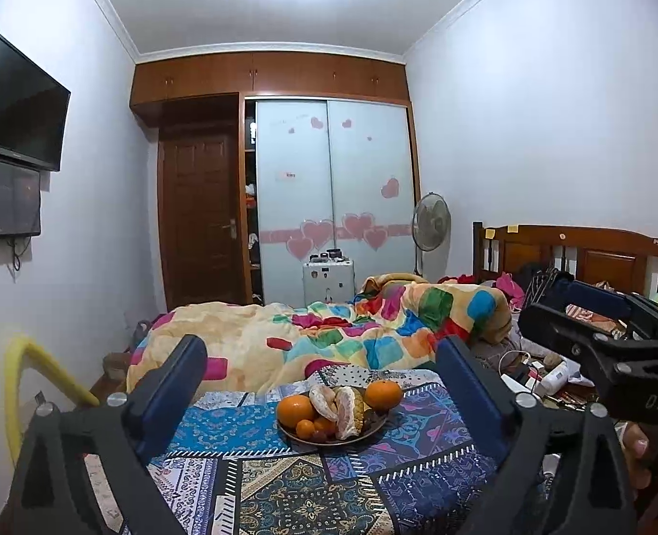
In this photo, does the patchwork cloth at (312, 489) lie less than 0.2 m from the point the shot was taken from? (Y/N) N
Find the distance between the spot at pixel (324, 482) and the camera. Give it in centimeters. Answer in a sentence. From the viewpoint of this photo, the spot at pixel (324, 482) is 32.3 cm away.
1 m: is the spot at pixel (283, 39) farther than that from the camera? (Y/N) Y
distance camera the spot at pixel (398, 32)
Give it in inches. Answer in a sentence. Along the camera's viewing axis, the spot at pixel (398, 32) is 74.5 in out.
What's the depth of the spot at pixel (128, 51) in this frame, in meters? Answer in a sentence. Relative to the camera, the spot at pixel (128, 51) sits at a depth of 1.529 m.
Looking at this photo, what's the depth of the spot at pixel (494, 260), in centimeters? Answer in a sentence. From the viewpoint of this photo, the spot at pixel (494, 260) is 168.3 cm away.
